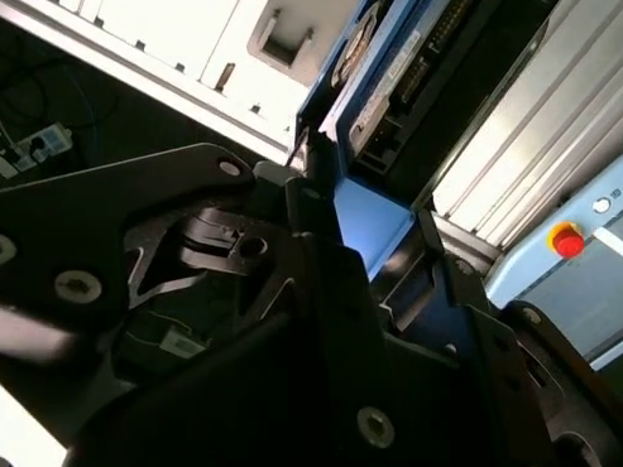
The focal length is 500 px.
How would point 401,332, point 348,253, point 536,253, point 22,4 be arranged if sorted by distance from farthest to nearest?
1. point 536,253
2. point 22,4
3. point 401,332
4. point 348,253

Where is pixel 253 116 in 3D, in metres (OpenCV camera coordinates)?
(-0.057, -0.116, 0.494)

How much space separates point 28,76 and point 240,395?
1445 millimetres

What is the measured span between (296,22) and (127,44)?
158 mm

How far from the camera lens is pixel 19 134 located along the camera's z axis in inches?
52.61

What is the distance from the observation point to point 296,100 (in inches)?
19.08

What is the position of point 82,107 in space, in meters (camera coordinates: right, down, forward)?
(-0.596, -0.328, 1.304)

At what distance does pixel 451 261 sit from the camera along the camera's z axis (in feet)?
0.402

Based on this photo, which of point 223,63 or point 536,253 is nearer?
point 223,63

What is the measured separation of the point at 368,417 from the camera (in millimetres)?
67

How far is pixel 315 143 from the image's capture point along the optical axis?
14.6 centimetres

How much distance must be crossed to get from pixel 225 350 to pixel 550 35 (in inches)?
19.23

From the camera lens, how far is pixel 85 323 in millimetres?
65

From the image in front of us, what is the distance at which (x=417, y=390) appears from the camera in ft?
0.268

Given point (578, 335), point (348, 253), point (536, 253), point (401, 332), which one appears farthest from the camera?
point (578, 335)

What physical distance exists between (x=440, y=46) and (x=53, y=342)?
0.343 ft

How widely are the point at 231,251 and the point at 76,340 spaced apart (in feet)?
0.151

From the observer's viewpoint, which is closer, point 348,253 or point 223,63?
point 348,253

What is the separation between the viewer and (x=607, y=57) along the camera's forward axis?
46.2 centimetres

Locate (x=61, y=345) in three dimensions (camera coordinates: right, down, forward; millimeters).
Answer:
(-32, 14, 64)

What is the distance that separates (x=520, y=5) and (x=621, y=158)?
0.450 meters

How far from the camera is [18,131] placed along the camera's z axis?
1.332m

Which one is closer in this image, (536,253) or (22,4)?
(22,4)
